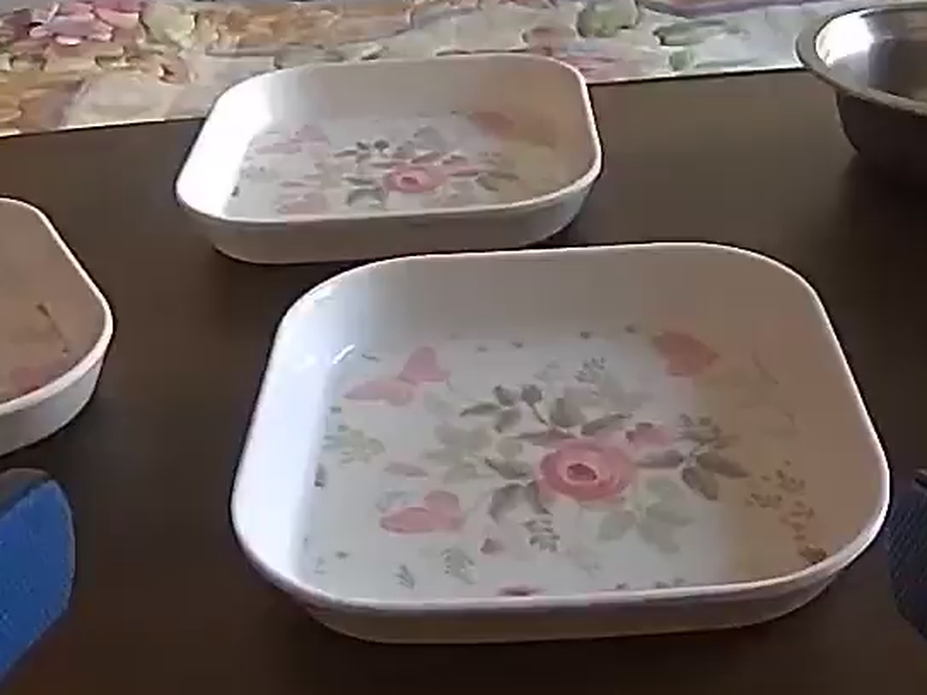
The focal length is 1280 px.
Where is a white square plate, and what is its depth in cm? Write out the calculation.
Pixel: (596, 441)
Endpoints: (241, 461), (870, 427)
Size in pixels = √((870 - 241)² + (461 - 427)²) = 630 px
Actual size ≈ 14.9 cm
Depth = focal length · actual size / size in pixels = 1280 · 14.9 / 630 = 30.3 cm
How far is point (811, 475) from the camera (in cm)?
29.6
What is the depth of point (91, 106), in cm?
121.6
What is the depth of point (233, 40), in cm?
143.7
